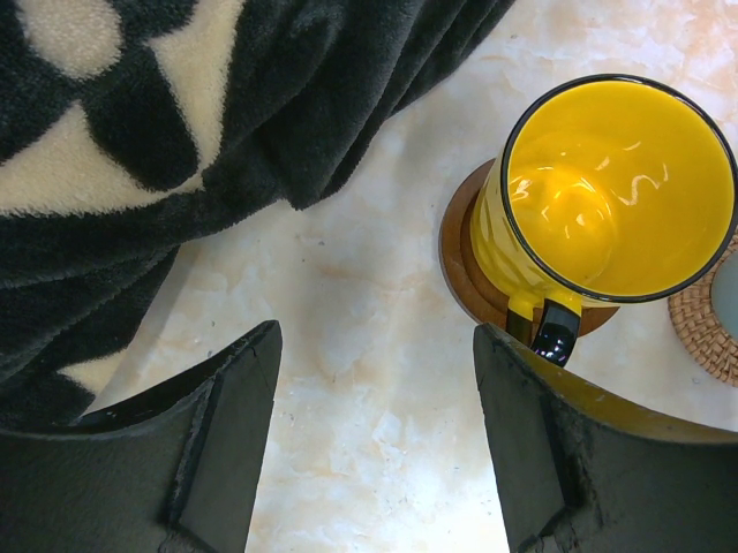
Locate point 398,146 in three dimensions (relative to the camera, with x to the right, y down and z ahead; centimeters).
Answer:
(1.4, -7.8, 26.8)

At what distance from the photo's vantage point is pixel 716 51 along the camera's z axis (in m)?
0.273

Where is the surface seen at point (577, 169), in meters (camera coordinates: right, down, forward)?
(0.107, -0.057, 0.238)

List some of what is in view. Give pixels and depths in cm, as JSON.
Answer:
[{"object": "dark wooden coaster", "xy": [461, 257], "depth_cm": 24.8}]

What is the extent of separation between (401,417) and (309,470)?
2.28 inches

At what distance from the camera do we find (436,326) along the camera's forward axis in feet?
0.832

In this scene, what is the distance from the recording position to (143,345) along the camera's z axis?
0.254 metres

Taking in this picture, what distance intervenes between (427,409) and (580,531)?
0.579 feet

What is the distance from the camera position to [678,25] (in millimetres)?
275

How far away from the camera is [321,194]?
0.743ft

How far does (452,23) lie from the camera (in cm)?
21.6

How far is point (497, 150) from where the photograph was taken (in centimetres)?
26.6

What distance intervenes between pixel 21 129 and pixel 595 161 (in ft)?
0.753

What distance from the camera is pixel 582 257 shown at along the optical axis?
24.3 centimetres

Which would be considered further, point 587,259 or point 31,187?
point 587,259

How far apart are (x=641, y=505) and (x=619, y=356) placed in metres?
0.217

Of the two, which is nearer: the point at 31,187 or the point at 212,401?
the point at 212,401

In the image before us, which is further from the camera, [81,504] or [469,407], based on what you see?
[469,407]
